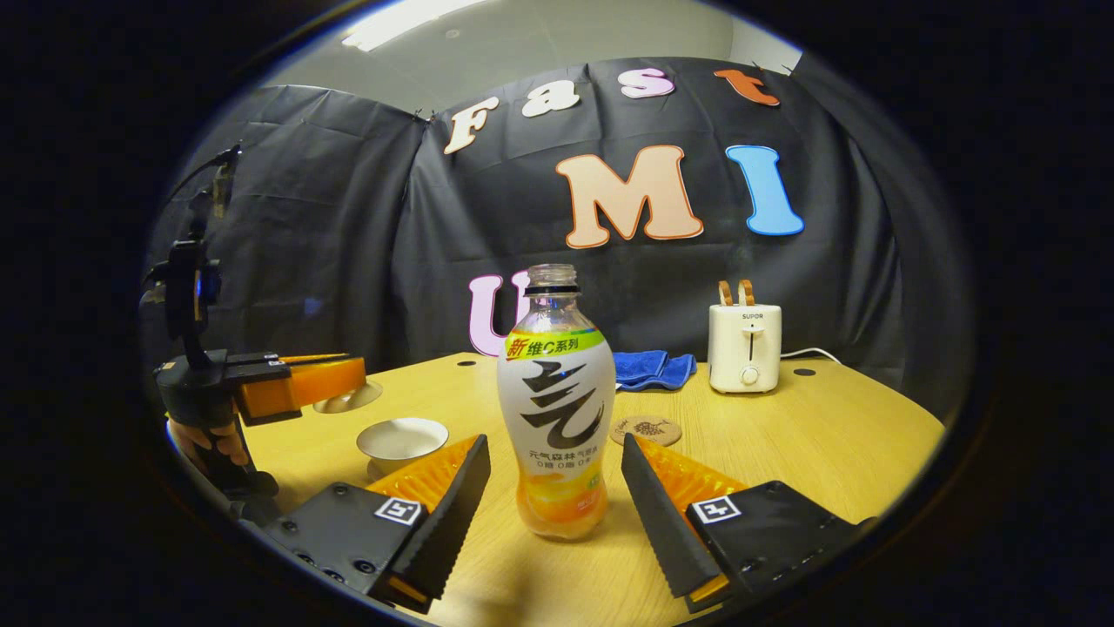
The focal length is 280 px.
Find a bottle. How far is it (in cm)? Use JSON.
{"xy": [554, 368], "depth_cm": 12.4}
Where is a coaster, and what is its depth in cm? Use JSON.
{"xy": [651, 428], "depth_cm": 34.7}
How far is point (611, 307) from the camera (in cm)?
89.2
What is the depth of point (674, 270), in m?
0.804
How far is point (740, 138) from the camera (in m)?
0.645
